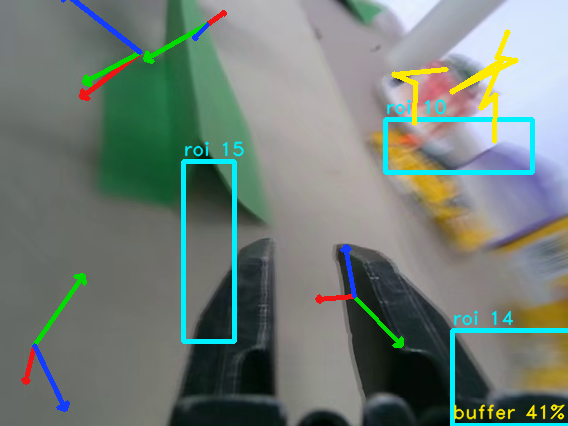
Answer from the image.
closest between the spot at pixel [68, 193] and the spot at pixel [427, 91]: The spot at pixel [68, 193].
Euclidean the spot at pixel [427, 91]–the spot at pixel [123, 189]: 14.3 in.
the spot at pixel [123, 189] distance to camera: 5.5 in.
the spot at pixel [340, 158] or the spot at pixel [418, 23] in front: The spot at pixel [340, 158].
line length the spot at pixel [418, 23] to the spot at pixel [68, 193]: 20.4 in.
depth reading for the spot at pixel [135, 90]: 6.7 in.
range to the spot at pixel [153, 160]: 6.1 in.
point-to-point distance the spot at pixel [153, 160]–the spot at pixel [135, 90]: 1.7 in.
